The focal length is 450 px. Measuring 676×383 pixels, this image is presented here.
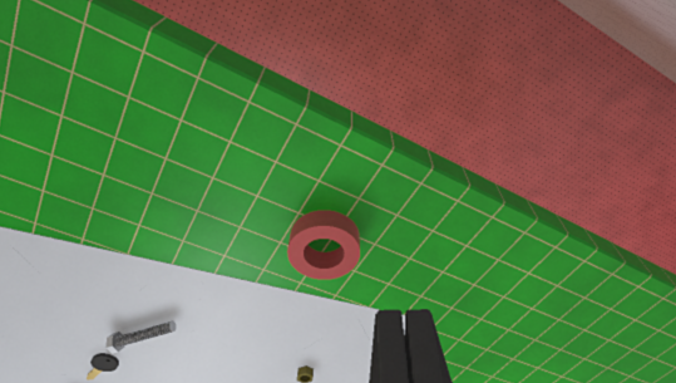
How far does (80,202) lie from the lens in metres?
0.349

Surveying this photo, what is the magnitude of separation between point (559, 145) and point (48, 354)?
99.4 centimetres

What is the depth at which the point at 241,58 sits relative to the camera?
303 millimetres

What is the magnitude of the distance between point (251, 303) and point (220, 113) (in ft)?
0.610

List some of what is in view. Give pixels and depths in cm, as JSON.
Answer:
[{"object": "key", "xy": [102, 364], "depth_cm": 45.8}, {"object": "nut", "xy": [305, 374], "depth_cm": 45.9}, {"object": "bolt", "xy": [123, 339], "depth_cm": 42.4}]

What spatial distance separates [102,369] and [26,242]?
0.161m

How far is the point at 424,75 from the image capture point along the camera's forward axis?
90.7 cm

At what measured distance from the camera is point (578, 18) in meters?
0.829

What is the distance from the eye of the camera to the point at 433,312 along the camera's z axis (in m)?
0.417

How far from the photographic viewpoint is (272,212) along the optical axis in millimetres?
352

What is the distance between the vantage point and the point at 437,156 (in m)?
0.345

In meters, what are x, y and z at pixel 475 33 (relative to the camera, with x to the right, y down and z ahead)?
(0.278, -0.315, 0.852)

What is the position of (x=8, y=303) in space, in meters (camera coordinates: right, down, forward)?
(-0.282, 0.095, 0.413)

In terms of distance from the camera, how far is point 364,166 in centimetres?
32.5
